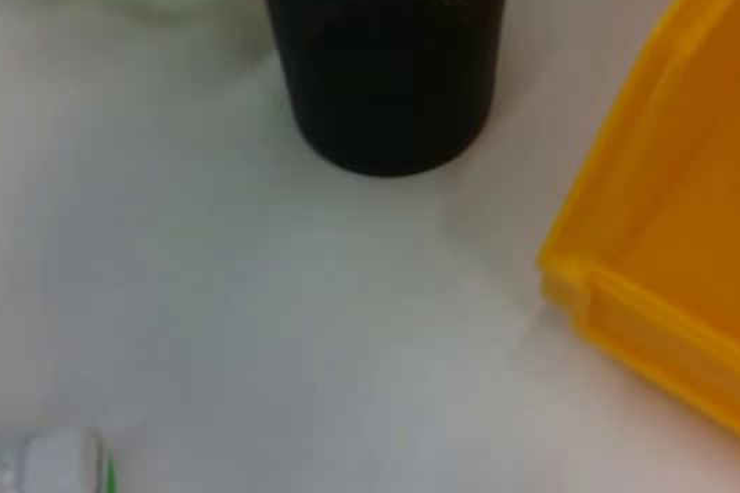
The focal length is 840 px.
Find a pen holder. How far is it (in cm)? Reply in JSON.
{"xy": [388, 43], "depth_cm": 25.2}
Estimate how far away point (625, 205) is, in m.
0.252
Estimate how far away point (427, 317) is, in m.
0.297
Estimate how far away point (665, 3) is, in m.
0.342
